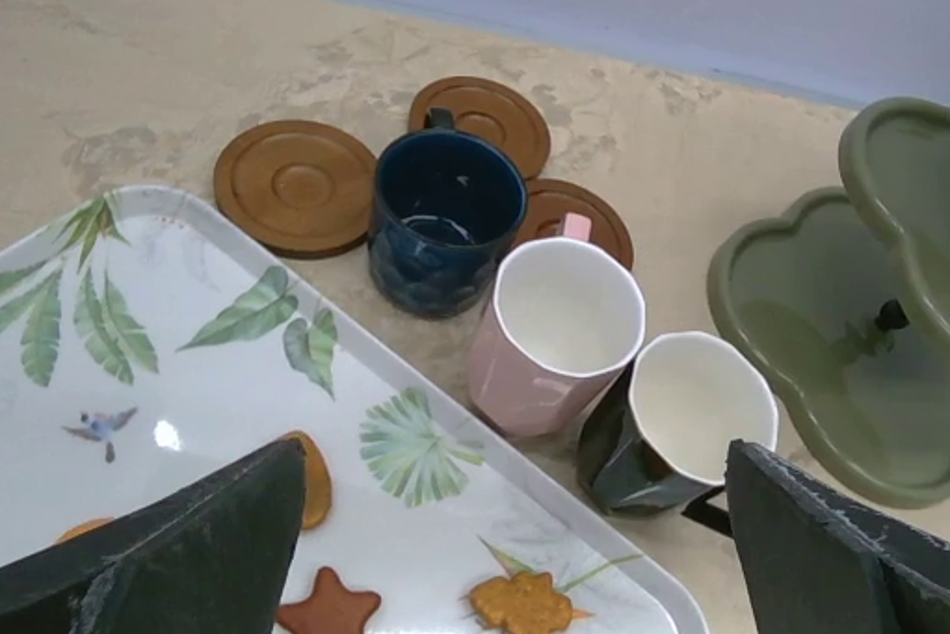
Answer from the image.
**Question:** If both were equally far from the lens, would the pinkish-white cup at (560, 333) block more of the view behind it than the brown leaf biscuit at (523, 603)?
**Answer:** yes

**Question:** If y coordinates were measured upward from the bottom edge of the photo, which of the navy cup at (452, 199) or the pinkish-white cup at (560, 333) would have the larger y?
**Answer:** the navy cup

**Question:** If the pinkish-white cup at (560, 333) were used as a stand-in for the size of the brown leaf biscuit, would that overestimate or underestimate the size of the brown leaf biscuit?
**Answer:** overestimate

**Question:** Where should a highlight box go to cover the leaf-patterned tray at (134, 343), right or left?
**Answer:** left

